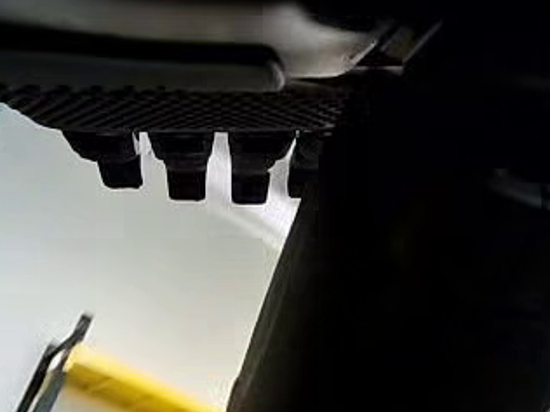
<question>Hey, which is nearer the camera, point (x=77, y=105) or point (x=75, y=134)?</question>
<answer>point (x=77, y=105)</answer>
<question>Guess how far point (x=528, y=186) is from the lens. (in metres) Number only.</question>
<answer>0.056</answer>
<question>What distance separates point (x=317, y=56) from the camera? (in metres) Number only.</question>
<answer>0.061</answer>
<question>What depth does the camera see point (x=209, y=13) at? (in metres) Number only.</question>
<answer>0.057</answer>
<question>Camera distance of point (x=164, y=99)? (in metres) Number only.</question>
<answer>0.076</answer>
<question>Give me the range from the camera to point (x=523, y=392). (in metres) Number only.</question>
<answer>0.063</answer>
